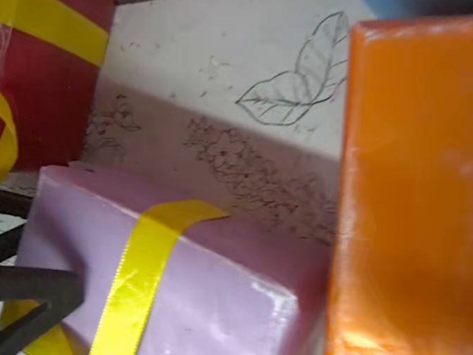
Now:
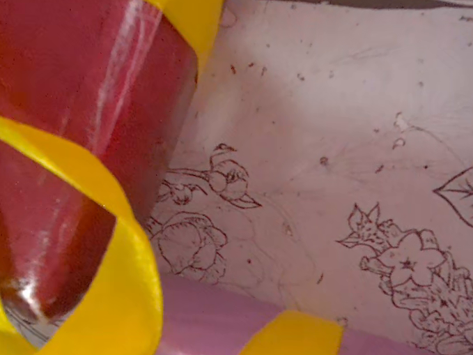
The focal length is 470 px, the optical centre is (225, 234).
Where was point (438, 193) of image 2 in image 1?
[238, 103]
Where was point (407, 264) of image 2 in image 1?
[222, 153]
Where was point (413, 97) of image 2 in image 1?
[220, 44]
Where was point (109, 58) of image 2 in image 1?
out of view
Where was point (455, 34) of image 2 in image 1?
out of view
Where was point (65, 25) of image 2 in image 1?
out of view
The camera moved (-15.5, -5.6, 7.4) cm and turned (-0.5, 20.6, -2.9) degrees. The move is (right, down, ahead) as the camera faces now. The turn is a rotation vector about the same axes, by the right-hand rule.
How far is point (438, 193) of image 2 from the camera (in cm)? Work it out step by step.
Same point in image 1: (238, 103)
Lens distortion: small, but non-square pixels can throw off triangulation
Estimated depth ≈ 16.7 cm
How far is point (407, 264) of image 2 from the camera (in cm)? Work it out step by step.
Same point in image 1: (222, 153)
Lens distortion: small, but non-square pixels can throw off triangulation
Estimated depth ≈ 16.8 cm
